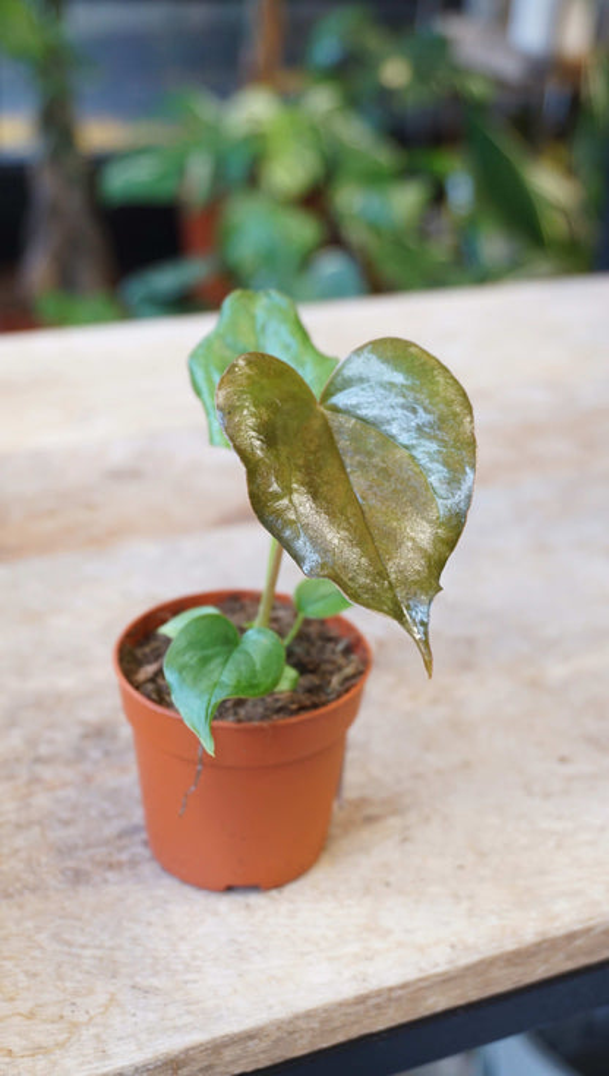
How much length does the potted plant @ <352, 542> have?
0.148 meters
How much length does the heart-shaped leaf @ <360, 470> have?
0.086 meters
How much length does the terracotta plastic pot @ <240, 781> have?
0.086 meters
Looking at the heart-shaped leaf @ <360, 470>, how wide is it?
0.058 meters
The terracotta plastic pot @ <240, 781>: how wide?
0.060 meters
How far off is the potted plant @ <352, 542> from whoever took this picture?
0.413 meters
Work out how far the heart-shaped leaf @ <360, 470> is from the camera's viewpoint.
0.427 meters
